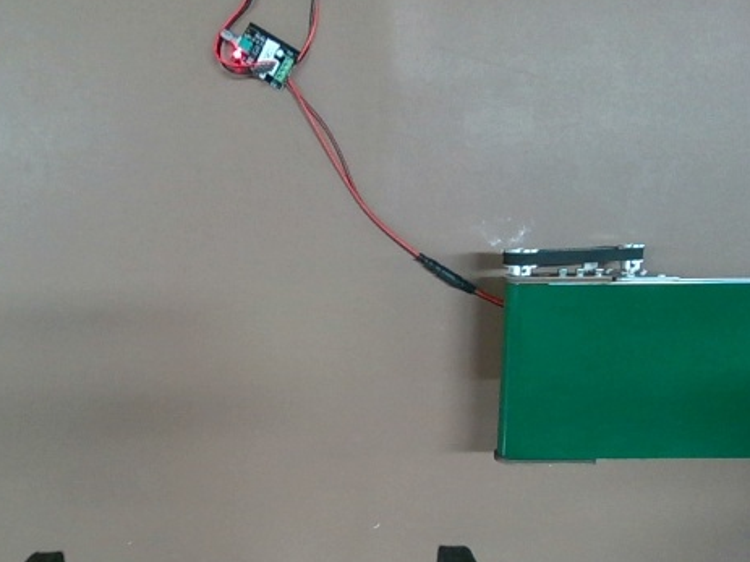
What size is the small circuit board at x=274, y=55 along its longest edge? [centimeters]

approximately 5.1 cm

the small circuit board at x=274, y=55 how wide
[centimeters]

approximately 3.4 cm

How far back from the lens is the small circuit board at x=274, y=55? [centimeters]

approximately 52.2 cm

